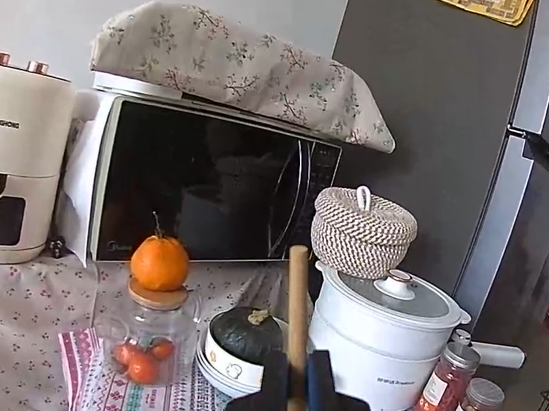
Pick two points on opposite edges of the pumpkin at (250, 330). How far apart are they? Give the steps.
True span ≈ 8.1 cm
Endpoints: (226, 351), (270, 315)
Span in the image = √((270 - 226)² + (351 - 315)²) = 57 px
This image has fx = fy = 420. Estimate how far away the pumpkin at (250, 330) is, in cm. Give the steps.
Distance from the camera = focal length · true span / span in the image = 420 · 8.1 / 57 = 59.7 cm
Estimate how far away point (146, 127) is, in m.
0.537
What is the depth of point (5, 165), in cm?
46.7
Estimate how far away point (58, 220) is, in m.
0.610
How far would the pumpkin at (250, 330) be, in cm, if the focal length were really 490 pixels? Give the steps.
Distance from the camera = focal length · true span / span in the image = 490 · 8.1 / 57 = 69.6 cm
